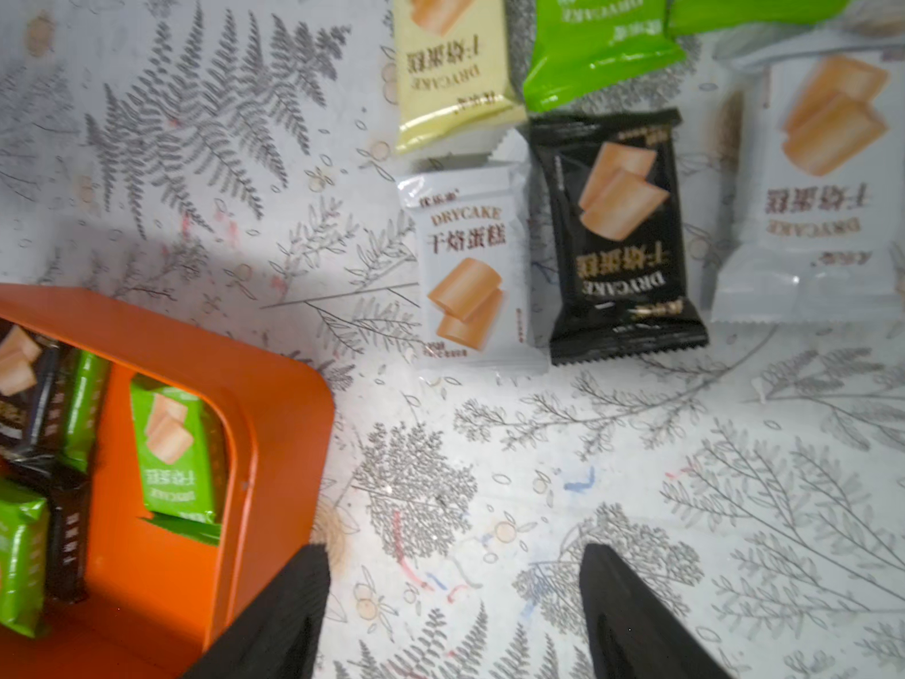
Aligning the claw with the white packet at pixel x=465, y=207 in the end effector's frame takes 0.3 cm to the right and 6.5 cm up.
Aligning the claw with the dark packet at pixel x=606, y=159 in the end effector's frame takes 5.4 cm to the right and 8.1 cm up.
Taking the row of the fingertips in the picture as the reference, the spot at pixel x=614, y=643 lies below it.
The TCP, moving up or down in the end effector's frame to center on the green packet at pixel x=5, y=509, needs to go 6.7 cm down.
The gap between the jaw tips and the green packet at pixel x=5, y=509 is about 24.7 cm.
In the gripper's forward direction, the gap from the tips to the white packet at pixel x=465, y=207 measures 9.4 cm.
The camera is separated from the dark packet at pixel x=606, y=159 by 14.0 cm.
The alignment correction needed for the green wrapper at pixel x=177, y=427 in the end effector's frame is 13.5 cm to the left and 2.9 cm down.
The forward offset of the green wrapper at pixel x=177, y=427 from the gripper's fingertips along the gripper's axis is 8.7 cm.
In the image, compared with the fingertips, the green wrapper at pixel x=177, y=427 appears higher.
